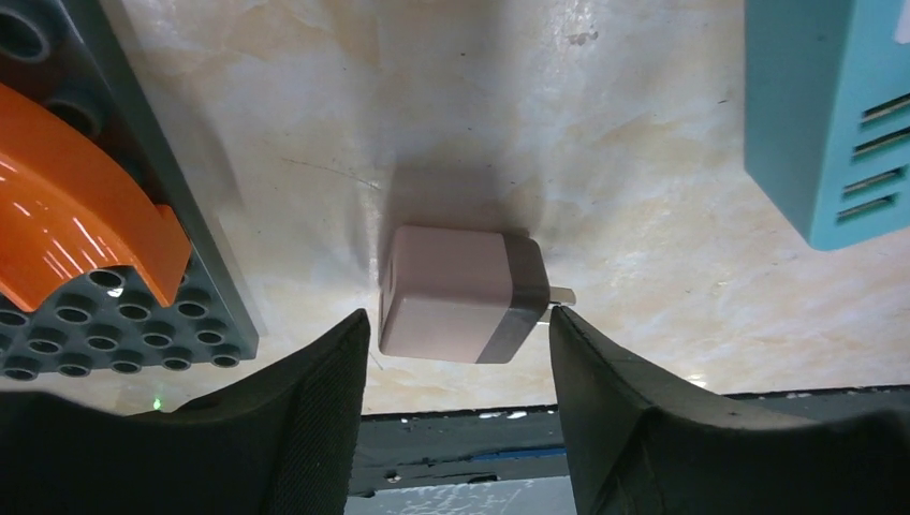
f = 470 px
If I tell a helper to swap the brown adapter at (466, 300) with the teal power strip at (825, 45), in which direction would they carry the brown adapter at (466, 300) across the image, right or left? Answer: right
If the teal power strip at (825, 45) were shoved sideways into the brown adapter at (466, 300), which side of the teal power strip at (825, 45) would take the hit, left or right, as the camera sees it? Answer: left
